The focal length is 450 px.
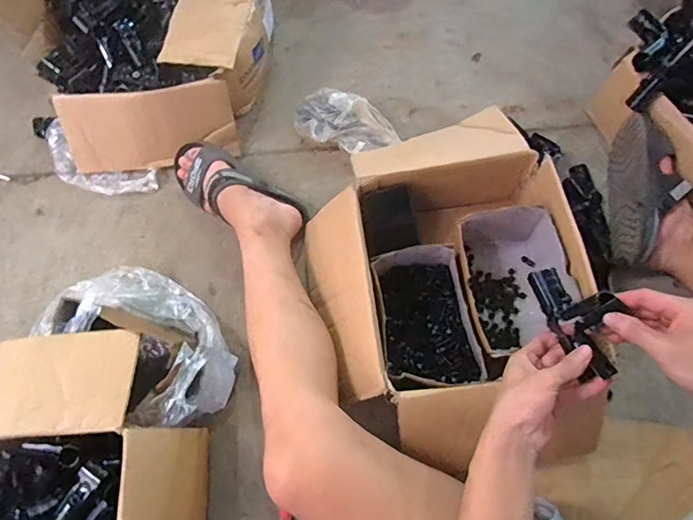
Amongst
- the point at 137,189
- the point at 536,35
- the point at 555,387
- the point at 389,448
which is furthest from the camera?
the point at 536,35

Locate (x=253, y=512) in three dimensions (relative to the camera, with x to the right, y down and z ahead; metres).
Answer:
(-0.133, 0.359, 0.645)

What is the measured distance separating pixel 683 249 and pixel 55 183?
3.487ft

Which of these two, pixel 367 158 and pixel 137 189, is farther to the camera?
pixel 137 189

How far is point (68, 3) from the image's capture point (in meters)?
0.824

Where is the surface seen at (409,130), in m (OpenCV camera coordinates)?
(0.122, -0.248, 0.870)

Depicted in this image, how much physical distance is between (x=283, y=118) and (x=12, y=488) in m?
0.707

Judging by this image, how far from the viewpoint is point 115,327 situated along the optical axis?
65.8 cm

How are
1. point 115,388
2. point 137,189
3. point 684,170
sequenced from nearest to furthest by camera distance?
1. point 115,388
2. point 684,170
3. point 137,189

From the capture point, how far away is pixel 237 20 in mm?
809

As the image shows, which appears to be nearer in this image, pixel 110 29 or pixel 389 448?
pixel 389 448

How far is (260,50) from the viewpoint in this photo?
84.6cm

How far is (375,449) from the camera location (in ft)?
1.727

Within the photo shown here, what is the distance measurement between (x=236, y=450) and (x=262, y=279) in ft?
0.850

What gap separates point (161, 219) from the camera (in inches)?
32.55

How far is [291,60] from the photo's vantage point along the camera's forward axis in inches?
36.84

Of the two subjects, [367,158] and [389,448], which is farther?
[367,158]

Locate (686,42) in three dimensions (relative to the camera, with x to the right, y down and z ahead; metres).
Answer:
(0.511, -0.326, 0.681)

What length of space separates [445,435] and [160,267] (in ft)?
1.781

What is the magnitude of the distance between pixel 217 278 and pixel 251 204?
165 millimetres

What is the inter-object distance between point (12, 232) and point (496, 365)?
0.845m

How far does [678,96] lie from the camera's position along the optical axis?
0.707 metres

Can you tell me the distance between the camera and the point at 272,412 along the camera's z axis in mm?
520
